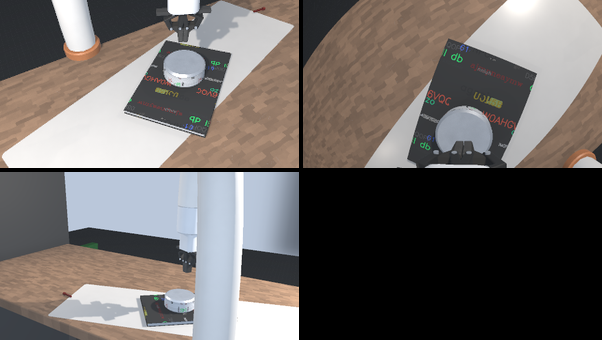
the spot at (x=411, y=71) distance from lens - 0.268 metres
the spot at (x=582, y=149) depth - 0.220 metres
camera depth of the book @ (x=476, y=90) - 0.242 metres
